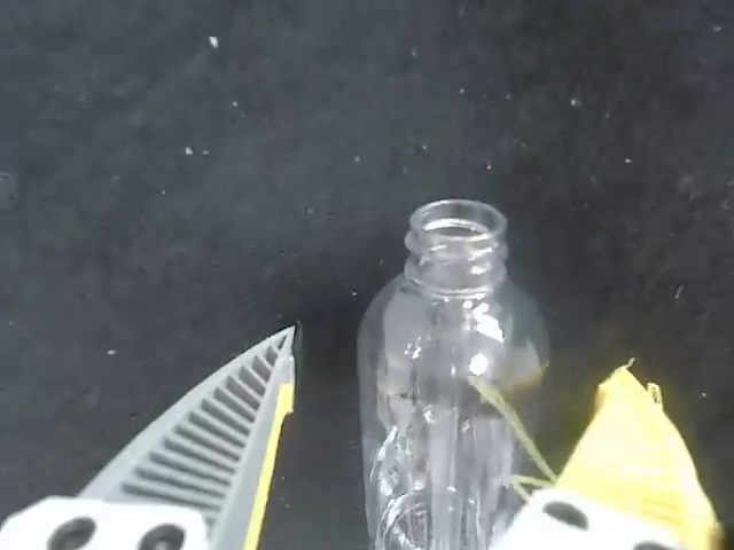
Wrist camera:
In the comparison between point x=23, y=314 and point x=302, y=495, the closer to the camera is point x=23, y=314.
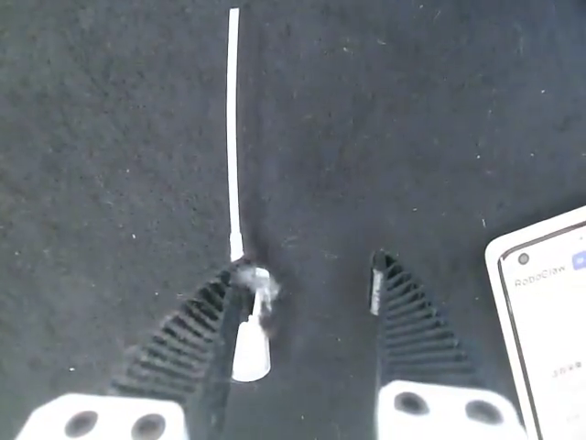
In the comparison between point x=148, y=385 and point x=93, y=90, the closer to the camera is point x=148, y=385.
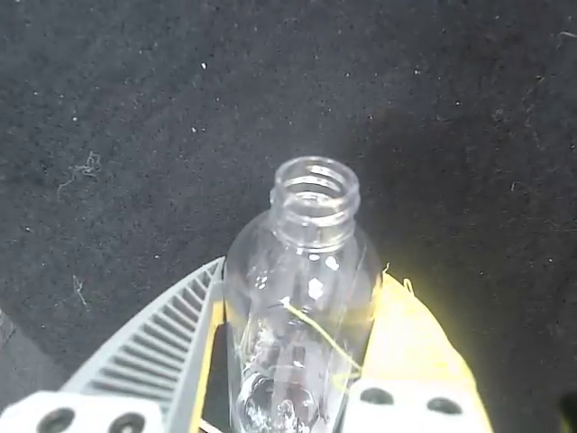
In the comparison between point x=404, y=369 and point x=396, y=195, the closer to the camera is point x=404, y=369.
